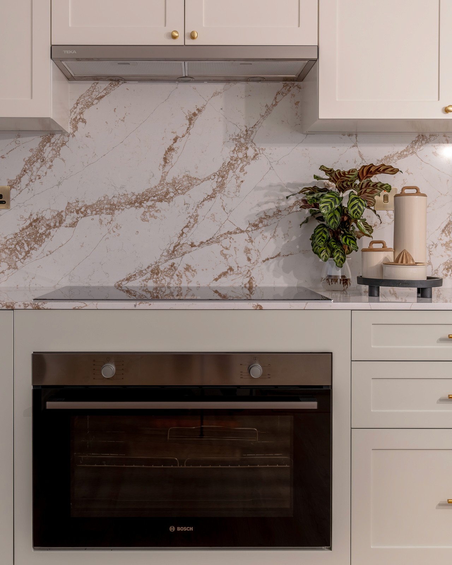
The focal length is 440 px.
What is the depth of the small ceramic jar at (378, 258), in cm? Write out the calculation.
Edge pixels: (377, 240), (377, 278)
True span ≈ 14.3 cm
Span in the image = 278 - 240 = 38 px
Depth = focal length · true span / span in the image = 440 · 14.3 / 38 = 165.6 cm
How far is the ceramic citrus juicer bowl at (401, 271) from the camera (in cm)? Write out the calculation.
Edge pixels: (382, 270), (426, 271)
True span ≈ 15.4 cm
Span in the image = √((426 - 382)² + (271 - 270)²) = 44 px
Depth = focal length · true span / span in the image = 440 · 15.4 / 44 = 154.0 cm
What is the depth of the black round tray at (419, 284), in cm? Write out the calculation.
Edge pixels: (357, 283), (442, 283)
True span ≈ 29.5 cm
Span in the image = 442 - 357 = 85 px
Depth = focal length · true span / span in the image = 440 · 29.5 / 85 = 152.7 cm
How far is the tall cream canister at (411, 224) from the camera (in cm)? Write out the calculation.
Edge pixels: (417, 186), (416, 262)
True span ≈ 28.2 cm
Span in the image = √((417 - 416)² + (262 - 186)²) = 76 px
Depth = focal length · true span / span in the image = 440 · 28.2 / 76 = 163.3 cm
